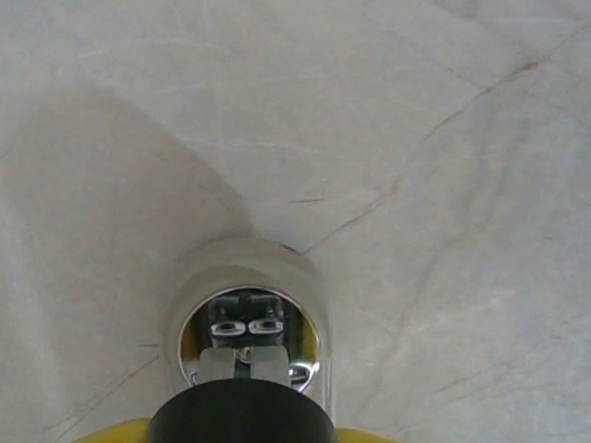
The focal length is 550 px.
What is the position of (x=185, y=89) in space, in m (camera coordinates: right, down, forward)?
(-0.022, -0.026, 0.109)

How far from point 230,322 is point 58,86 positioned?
0.188 ft

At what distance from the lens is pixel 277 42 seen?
0.360 feet

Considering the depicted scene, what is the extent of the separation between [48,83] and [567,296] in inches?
4.80

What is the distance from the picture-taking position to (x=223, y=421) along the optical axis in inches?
2.62

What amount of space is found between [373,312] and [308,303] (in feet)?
0.081

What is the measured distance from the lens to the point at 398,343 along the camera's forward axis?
12.9 cm

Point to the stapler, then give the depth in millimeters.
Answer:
(246, 329), 105 millimeters

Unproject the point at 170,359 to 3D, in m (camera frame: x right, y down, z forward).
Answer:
(-0.025, 0.028, 0.108)

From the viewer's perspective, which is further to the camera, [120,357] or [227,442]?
[120,357]

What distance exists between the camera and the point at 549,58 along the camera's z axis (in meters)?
0.118

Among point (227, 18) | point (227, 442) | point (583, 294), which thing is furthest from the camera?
point (583, 294)

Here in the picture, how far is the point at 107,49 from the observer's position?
10.6cm

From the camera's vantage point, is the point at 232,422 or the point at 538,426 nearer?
the point at 232,422

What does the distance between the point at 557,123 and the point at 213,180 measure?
73 mm

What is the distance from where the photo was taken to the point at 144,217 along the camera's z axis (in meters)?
0.114

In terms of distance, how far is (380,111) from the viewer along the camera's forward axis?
0.380 ft

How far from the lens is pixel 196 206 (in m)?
0.115
